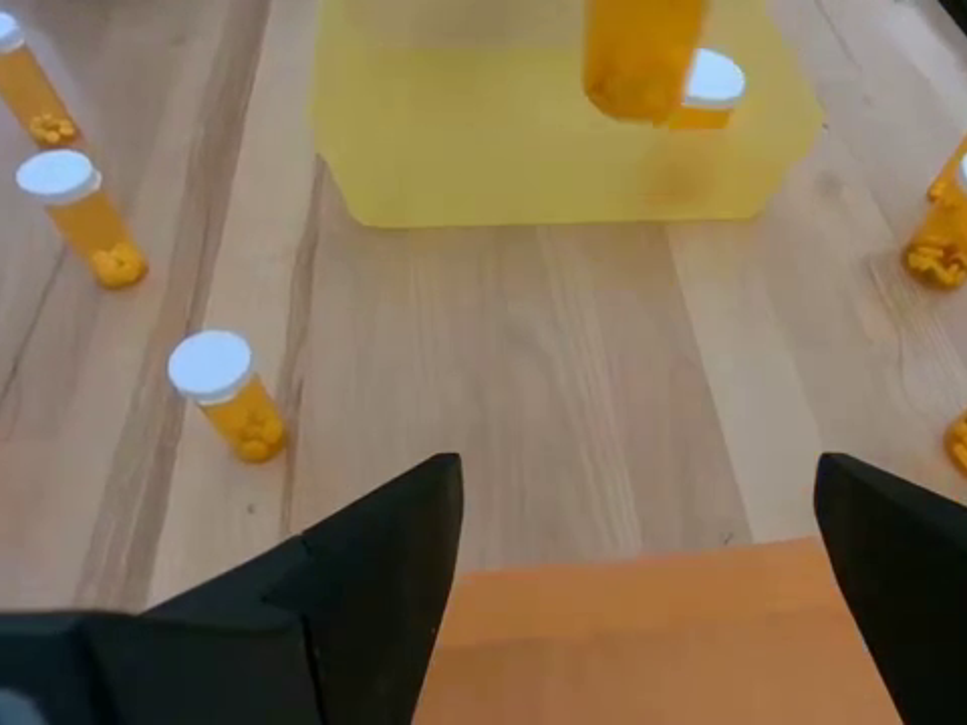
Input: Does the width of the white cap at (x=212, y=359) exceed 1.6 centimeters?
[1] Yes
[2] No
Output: 1
